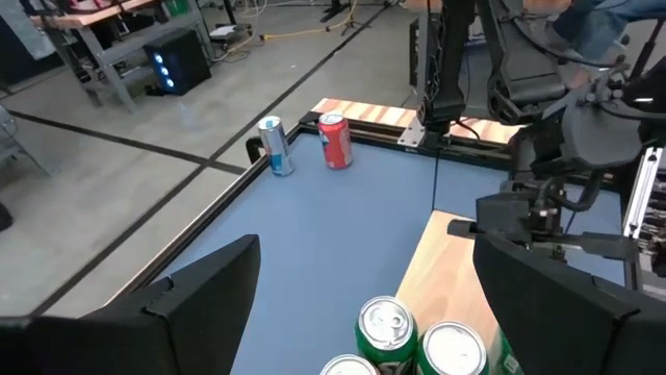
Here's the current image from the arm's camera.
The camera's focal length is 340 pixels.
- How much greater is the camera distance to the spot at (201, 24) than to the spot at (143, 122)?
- About 0.79 metres
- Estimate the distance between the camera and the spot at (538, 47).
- About 0.39 metres
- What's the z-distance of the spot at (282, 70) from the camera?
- About 3.73 metres
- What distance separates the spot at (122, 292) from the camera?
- About 0.59 metres
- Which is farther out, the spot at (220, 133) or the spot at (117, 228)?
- The spot at (220, 133)
